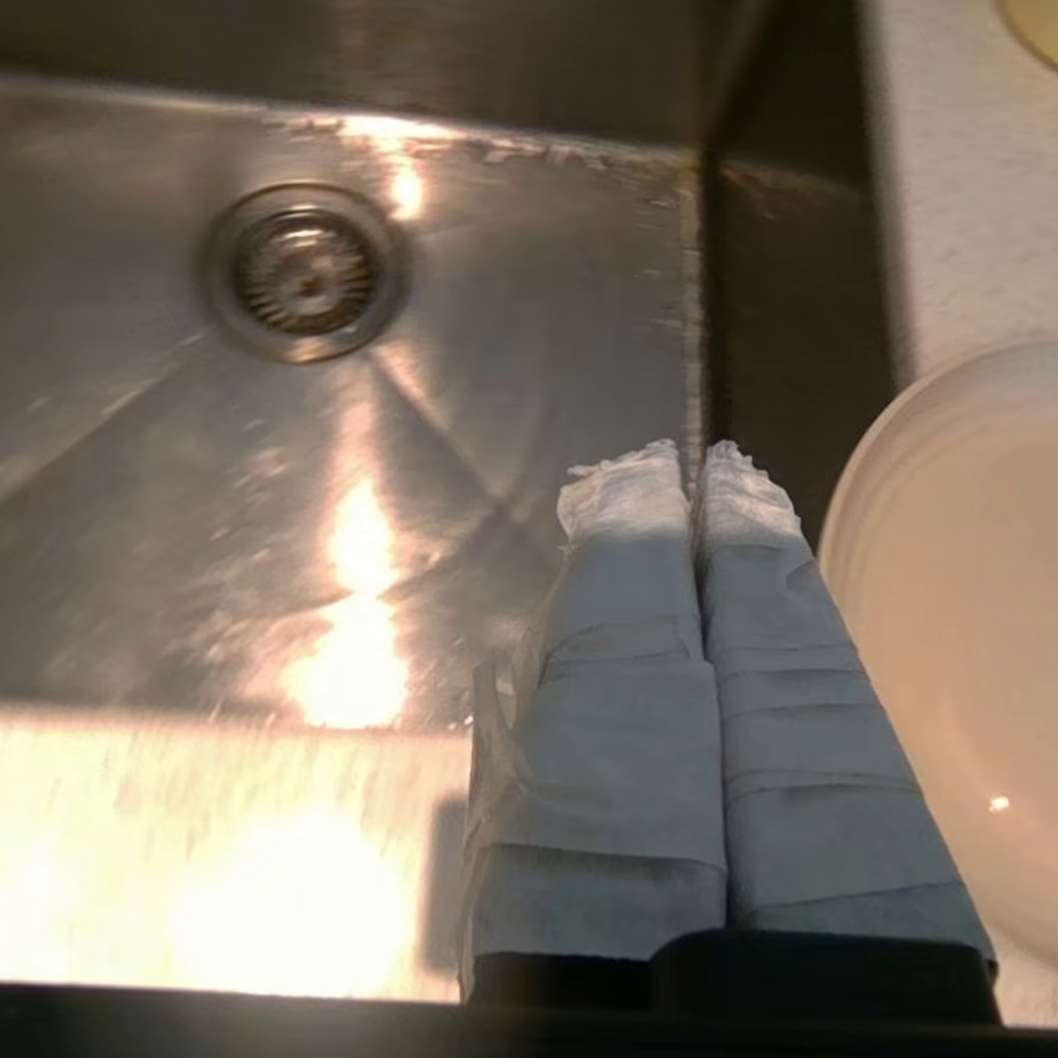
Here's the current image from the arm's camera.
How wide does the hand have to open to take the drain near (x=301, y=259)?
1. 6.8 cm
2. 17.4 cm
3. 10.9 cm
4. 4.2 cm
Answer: 3. 10.9 cm
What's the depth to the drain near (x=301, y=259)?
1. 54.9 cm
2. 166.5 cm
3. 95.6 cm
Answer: 1. 54.9 cm
